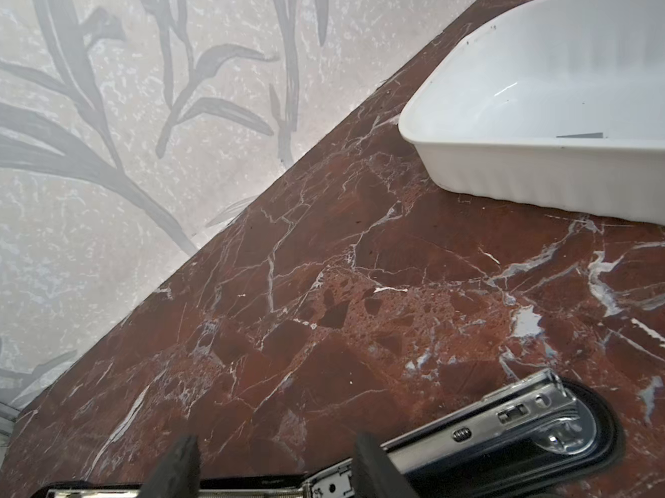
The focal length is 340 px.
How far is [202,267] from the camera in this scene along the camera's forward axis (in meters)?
0.44

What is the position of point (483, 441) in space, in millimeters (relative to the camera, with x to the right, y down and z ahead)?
(67, 83, 166)

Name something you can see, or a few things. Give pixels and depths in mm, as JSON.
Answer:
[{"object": "white tray", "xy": [524, 167], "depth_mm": 240}]

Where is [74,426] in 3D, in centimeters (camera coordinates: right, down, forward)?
(-31.0, 20.1, 35.5)

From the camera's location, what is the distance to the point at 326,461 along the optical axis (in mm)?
217

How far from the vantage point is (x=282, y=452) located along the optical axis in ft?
0.76

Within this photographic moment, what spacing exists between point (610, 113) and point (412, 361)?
0.762ft

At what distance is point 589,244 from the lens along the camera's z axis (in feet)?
0.79

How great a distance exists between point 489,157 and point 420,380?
0.14m

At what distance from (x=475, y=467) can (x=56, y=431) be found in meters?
0.47

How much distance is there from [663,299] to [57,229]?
586mm

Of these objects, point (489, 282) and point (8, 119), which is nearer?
point (489, 282)

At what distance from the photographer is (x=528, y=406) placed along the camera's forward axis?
0.17m

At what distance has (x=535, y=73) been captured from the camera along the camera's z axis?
351 millimetres

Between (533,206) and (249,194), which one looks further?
(249,194)

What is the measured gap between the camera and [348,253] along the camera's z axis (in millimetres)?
330

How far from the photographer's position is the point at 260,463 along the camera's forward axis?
0.23 m

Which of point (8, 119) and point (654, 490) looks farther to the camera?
point (8, 119)
